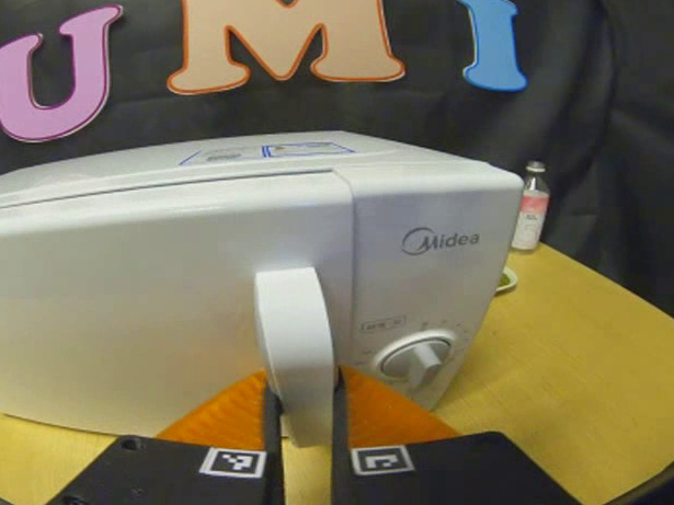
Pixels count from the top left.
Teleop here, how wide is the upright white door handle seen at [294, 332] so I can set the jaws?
2.2 cm
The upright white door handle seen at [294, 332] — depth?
10.5 cm
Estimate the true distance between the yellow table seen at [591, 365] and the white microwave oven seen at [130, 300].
38.7 cm
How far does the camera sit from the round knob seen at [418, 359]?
14.7 cm
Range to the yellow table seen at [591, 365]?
24.0 cm
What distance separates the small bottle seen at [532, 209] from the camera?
46.9 cm
